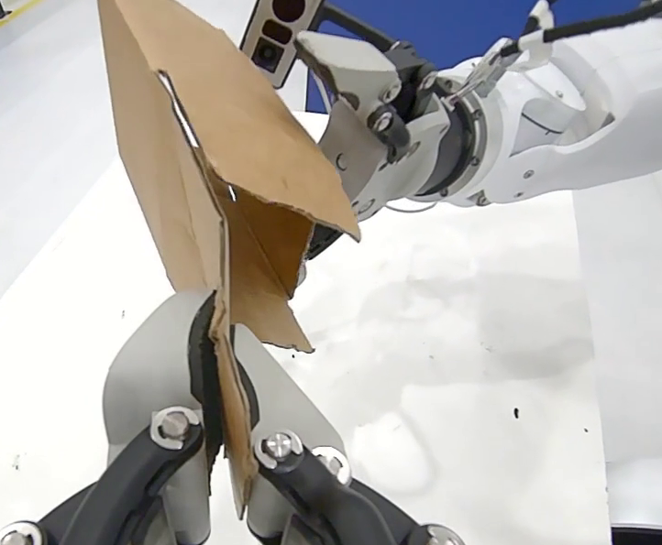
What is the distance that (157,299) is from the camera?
44.1 centimetres

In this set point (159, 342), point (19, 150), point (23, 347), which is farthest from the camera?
point (19, 150)

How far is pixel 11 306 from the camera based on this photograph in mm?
410

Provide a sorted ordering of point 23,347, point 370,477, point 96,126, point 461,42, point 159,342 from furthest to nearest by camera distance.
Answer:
point 96,126 → point 461,42 → point 23,347 → point 370,477 → point 159,342

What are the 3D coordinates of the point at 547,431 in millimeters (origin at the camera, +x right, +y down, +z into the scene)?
(178, 132, 392)

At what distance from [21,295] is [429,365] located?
429 millimetres

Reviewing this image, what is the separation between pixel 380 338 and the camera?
0.437 m

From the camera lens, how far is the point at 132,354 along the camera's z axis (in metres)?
0.098

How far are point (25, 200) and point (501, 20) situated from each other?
5.054ft

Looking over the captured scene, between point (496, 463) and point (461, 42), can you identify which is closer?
point (496, 463)

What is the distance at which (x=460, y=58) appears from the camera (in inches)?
41.38

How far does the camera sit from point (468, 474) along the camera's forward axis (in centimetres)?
35.6

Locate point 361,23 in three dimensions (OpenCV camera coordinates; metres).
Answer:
(0.016, -0.142, 0.278)

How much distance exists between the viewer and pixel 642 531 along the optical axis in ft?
2.227

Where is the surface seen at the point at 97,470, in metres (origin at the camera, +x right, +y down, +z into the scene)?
(-0.187, 0.161, 0.311)

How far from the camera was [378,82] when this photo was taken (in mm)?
203

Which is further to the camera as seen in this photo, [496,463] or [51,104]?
[51,104]

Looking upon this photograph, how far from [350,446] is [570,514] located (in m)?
0.167

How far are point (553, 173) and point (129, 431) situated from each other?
331 mm

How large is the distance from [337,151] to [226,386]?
0.541 feet

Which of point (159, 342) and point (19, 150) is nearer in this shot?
point (159, 342)

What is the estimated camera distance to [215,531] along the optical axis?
0.973 ft

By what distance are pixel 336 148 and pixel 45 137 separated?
2.044 metres
